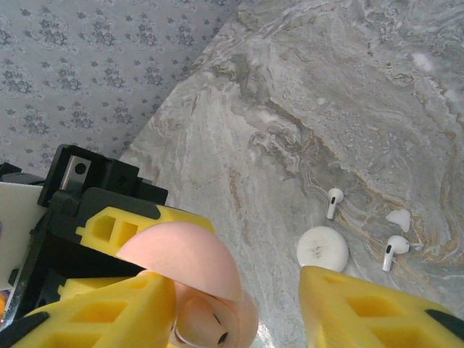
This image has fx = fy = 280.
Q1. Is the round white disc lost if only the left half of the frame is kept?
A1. yes

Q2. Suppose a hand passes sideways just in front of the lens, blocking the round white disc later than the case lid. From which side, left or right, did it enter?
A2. left

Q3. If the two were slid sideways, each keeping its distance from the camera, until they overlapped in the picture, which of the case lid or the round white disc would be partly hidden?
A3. the round white disc

